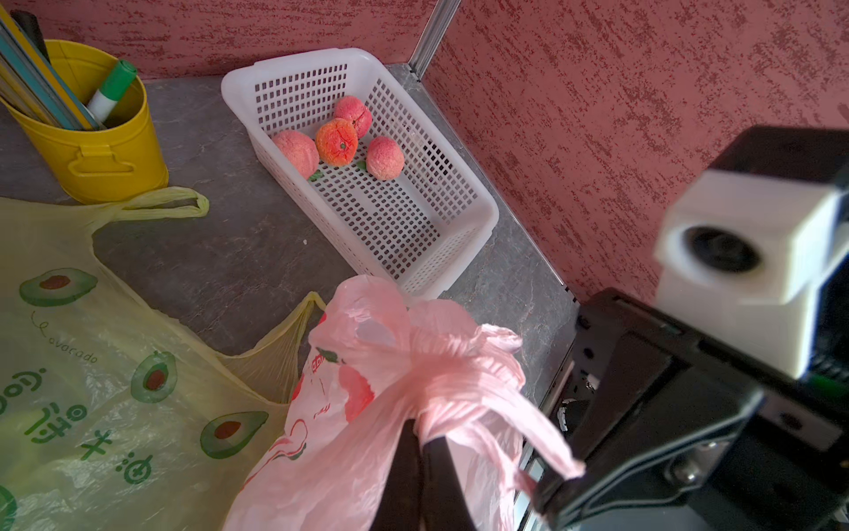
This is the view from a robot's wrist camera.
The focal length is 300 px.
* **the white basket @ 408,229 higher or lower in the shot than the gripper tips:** higher
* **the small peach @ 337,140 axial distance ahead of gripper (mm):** 412
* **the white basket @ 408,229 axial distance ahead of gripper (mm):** 425
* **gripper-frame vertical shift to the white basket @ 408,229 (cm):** 9.7 down
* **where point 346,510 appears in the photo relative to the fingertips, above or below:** below
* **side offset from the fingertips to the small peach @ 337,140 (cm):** 12.5 to the left
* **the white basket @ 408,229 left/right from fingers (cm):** 2.2 to the left
